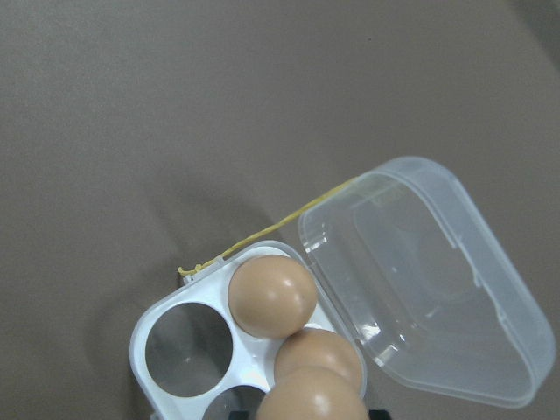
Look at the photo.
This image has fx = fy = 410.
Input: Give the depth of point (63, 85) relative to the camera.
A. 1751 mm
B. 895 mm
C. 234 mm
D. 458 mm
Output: C
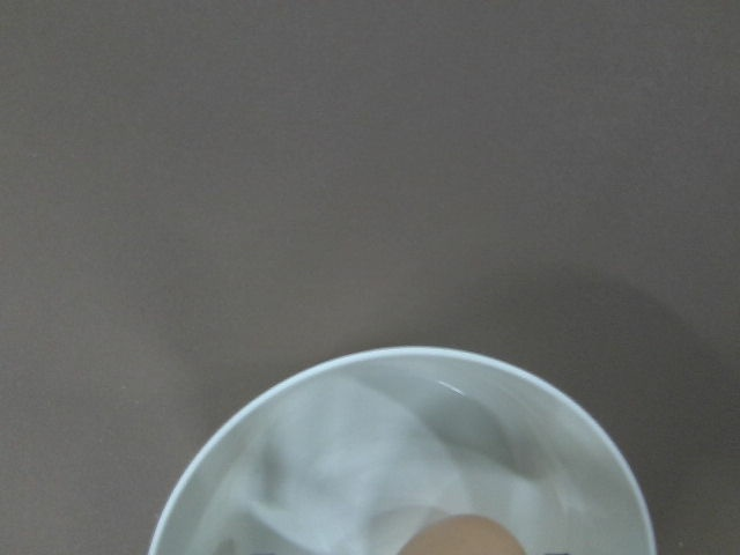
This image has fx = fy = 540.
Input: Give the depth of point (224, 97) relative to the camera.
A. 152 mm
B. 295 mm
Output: A
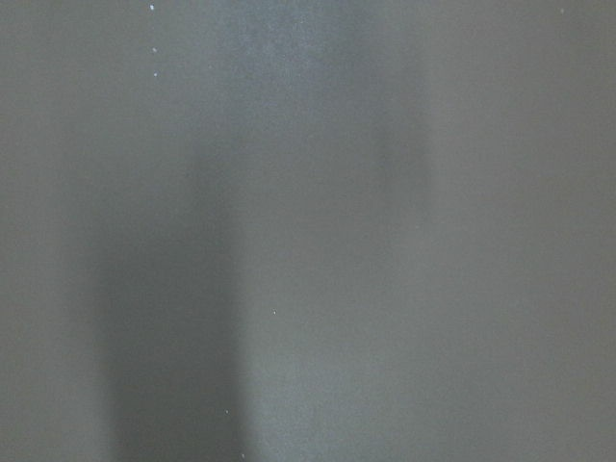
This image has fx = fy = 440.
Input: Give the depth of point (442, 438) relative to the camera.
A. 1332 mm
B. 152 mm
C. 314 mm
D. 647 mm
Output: C
